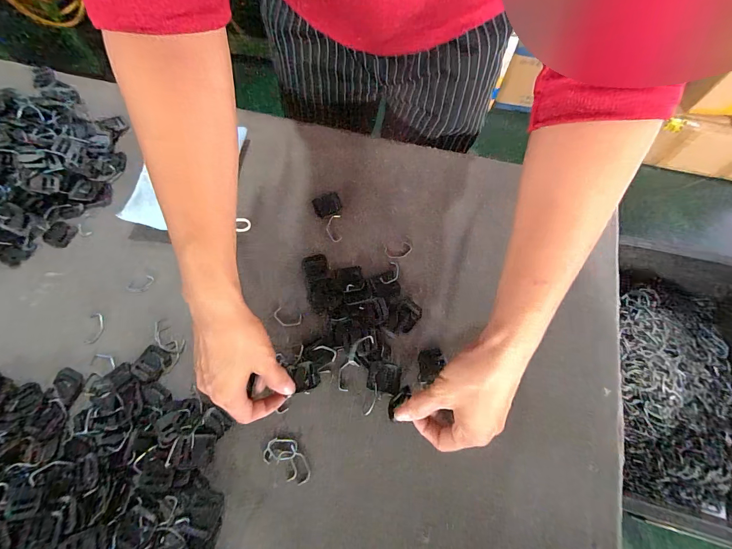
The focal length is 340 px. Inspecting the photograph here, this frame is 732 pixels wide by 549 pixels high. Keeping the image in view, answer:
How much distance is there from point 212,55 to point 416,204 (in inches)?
10.68

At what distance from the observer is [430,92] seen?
443 millimetres

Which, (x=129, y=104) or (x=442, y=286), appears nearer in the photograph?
(x=129, y=104)

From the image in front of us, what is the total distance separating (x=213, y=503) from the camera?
31.9 centimetres

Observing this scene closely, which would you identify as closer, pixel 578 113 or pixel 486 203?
pixel 578 113

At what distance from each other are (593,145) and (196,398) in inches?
15.63

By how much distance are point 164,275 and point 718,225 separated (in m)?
1.760

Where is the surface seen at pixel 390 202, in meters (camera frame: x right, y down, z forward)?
(0.032, -0.094, 0.450)

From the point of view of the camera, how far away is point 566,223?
0.767 feet

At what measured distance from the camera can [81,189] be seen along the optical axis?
443 mm

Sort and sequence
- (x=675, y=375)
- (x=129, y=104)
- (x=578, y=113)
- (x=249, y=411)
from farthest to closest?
1. (x=675, y=375)
2. (x=249, y=411)
3. (x=129, y=104)
4. (x=578, y=113)

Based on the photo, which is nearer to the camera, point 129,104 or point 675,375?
point 129,104

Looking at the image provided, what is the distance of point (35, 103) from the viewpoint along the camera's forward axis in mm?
488

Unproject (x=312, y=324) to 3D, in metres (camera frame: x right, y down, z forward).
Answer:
(-0.059, 0.056, 0.381)

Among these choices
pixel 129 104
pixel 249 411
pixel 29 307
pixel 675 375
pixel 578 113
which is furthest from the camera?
pixel 675 375

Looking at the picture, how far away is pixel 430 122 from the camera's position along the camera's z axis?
472 millimetres

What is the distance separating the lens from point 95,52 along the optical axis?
4.245 feet

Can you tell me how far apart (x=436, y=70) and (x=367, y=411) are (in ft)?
1.314

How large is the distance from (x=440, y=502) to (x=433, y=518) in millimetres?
15

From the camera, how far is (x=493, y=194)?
0.435 meters

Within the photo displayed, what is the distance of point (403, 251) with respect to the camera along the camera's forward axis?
41.8 centimetres

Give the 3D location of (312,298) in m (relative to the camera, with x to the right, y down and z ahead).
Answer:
(-0.061, 0.027, 0.393)

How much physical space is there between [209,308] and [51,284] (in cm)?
28.8
